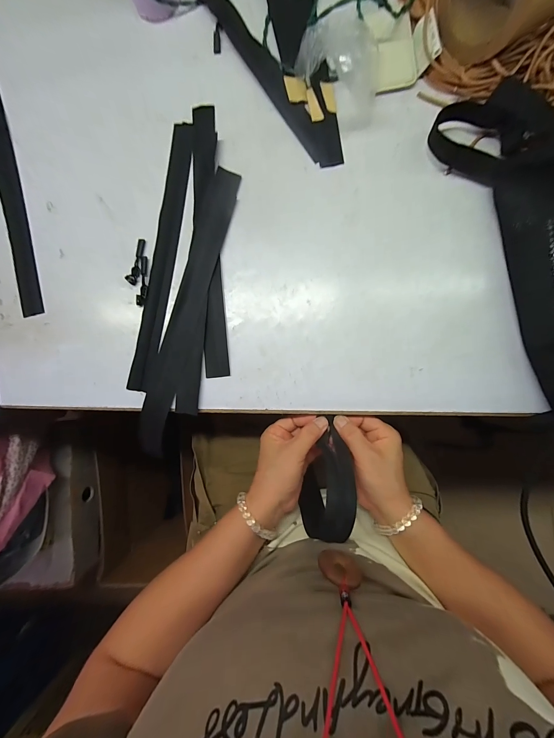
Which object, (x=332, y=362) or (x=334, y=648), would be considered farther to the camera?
(x=332, y=362)

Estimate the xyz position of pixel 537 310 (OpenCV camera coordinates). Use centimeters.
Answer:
(27.3, -6.1, 29.5)

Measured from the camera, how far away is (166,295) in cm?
36.2

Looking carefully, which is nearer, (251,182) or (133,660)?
(133,660)

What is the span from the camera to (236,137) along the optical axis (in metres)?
0.361

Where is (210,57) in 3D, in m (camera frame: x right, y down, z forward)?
(-0.089, -0.416, 0.375)

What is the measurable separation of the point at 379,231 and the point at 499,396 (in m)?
0.238

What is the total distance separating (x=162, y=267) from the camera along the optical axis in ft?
1.194

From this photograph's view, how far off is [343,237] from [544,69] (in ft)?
0.910

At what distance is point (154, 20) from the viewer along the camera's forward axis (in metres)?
0.382

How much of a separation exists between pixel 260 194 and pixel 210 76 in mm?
178

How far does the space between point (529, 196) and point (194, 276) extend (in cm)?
38.9

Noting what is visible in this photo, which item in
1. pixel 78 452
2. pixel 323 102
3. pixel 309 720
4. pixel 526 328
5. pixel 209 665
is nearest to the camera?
pixel 309 720

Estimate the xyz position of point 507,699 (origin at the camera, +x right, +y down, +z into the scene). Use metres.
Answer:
(0.130, 0.186, 0.158)

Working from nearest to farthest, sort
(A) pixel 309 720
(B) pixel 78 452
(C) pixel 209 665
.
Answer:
(A) pixel 309 720 < (C) pixel 209 665 < (B) pixel 78 452

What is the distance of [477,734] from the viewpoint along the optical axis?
148mm

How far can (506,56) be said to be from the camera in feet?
1.026

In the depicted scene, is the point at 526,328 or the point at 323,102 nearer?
the point at 526,328

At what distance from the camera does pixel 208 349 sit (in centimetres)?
35.1

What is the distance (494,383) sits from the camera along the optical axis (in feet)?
1.066

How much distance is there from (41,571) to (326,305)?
2.850ft

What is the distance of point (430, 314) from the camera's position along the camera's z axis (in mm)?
333

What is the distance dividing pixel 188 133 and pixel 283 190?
15.1cm
